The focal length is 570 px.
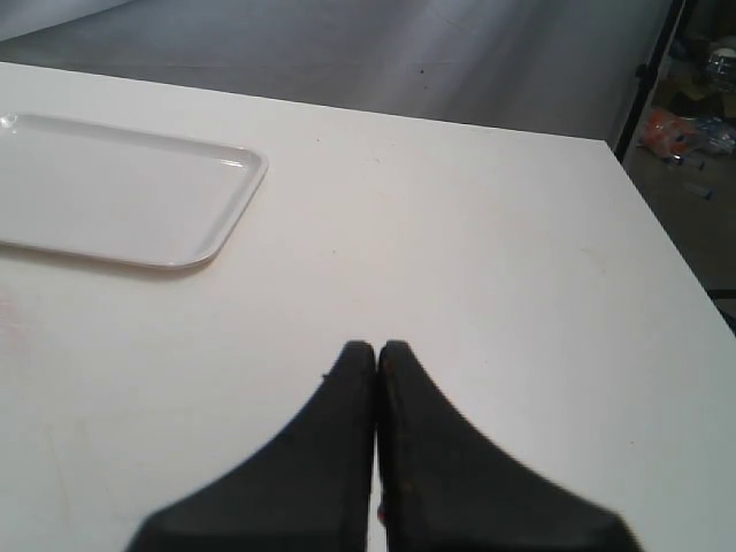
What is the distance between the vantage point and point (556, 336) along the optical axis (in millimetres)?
425

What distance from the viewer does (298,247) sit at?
0.474 meters

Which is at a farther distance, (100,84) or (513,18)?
(513,18)

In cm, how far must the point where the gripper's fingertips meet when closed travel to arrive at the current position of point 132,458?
23.3

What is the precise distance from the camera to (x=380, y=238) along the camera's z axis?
50.1cm

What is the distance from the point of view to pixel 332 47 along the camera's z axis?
4.223ft

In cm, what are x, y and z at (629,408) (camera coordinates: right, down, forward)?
(17.3, 10.2, 37.7)

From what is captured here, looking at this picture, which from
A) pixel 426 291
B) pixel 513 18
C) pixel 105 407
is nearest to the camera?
pixel 105 407

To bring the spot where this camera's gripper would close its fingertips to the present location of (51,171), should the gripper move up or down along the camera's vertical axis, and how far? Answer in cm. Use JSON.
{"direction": "up", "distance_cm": 10.8}

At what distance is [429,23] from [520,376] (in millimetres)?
1042

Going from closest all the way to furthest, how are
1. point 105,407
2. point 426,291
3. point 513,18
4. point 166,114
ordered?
point 105,407, point 426,291, point 166,114, point 513,18

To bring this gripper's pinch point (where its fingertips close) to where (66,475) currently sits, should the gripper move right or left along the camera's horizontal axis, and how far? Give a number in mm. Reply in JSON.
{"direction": "left", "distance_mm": 154}

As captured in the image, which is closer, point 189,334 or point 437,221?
point 189,334

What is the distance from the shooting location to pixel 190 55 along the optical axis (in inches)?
51.12

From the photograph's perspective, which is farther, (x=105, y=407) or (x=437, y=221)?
(x=437, y=221)

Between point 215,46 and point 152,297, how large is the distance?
40.77 inches

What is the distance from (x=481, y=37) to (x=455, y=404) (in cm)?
108.4

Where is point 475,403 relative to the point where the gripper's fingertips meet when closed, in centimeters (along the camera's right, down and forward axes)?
(6.8, 6.2, 24.2)

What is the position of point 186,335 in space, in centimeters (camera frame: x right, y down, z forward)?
(-11.9, 5.4, 37.8)

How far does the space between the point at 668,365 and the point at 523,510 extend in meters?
0.416

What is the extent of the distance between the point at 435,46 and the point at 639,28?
0.455m

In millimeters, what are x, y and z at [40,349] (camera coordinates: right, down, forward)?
(-201, 59, 353)

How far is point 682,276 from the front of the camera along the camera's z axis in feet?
1.686

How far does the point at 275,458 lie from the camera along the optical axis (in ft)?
0.236

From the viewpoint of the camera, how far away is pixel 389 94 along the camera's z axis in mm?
1335

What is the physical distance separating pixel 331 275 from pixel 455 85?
984 millimetres

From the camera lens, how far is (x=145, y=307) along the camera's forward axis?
39.3cm
